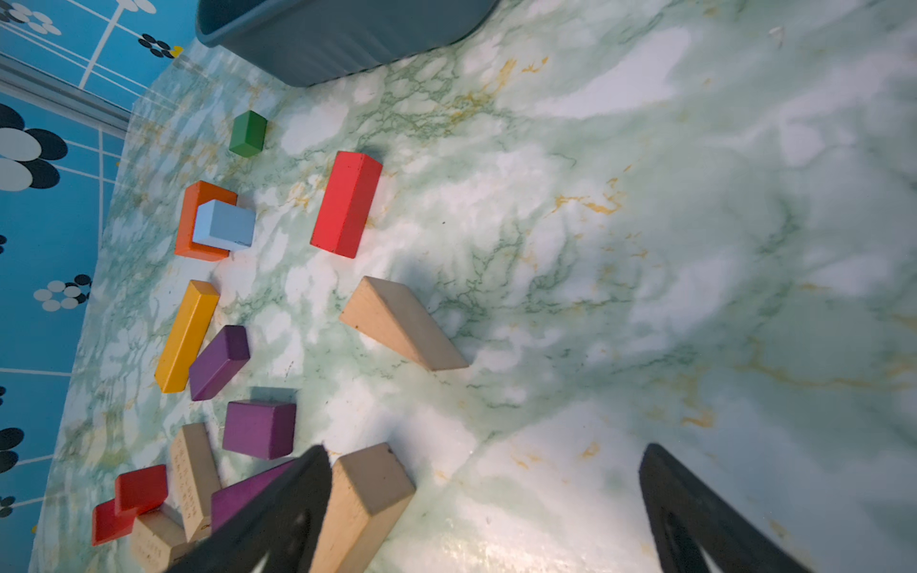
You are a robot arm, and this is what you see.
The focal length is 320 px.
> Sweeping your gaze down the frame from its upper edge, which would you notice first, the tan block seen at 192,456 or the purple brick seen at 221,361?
The purple brick.
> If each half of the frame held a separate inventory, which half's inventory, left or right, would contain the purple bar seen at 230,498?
Left.
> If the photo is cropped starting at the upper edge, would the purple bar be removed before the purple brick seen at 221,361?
No.
